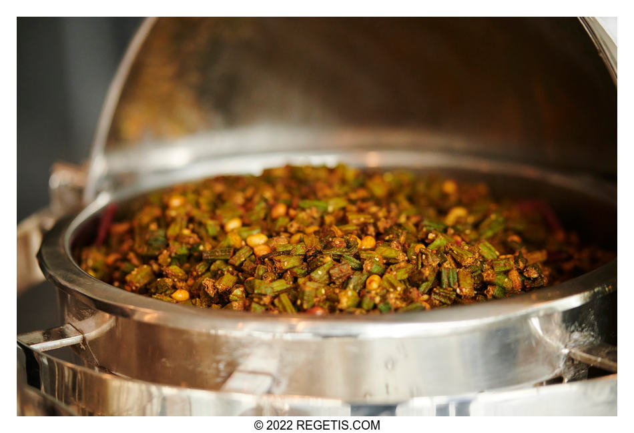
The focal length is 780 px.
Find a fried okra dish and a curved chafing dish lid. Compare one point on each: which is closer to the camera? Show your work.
Fried okra dish: at (335, 245), depth ≈ 42.7 cm
Curved chafing dish lid: at (356, 90), depth ≈ 64.2 cm
Depths: 42.7 < 64.2
Answer: fried okra dish
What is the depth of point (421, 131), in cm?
64.9
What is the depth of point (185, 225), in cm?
48.3
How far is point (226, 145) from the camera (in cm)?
66.0
